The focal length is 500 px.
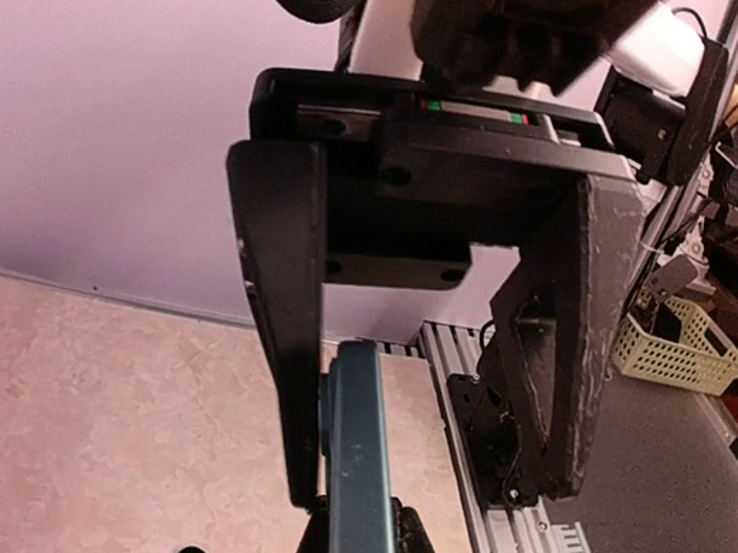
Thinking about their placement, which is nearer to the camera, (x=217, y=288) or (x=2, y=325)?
(x=2, y=325)

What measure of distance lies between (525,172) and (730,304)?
11.953 ft

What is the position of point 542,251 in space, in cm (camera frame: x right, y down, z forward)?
(4.6, -0.7, 12.7)

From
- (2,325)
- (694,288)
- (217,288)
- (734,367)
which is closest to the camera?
(2,325)

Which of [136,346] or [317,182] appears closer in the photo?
[317,182]

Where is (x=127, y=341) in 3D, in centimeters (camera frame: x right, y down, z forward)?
(-27.8, 7.4, 52.8)

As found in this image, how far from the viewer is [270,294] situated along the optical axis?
10.3 centimetres

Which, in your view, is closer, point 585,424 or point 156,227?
point 585,424

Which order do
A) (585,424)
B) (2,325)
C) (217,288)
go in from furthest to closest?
(217,288), (2,325), (585,424)

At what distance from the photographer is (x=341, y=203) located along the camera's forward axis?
0.136 m

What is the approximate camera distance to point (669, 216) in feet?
2.079

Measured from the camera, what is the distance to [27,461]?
13.99 inches

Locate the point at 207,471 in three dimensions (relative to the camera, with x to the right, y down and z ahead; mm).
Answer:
(-146, 178, 418)

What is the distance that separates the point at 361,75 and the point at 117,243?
23.75 inches

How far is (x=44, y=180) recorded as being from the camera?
56.1cm

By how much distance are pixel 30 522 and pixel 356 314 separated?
1.637 feet

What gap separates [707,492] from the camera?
21.27 inches

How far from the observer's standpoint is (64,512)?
331 mm

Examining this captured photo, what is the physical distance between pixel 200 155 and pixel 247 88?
10.1 centimetres

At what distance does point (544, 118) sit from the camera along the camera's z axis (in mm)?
124

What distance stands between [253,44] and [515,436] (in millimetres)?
517

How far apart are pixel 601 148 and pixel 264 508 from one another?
1.301 feet

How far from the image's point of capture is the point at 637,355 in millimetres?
706
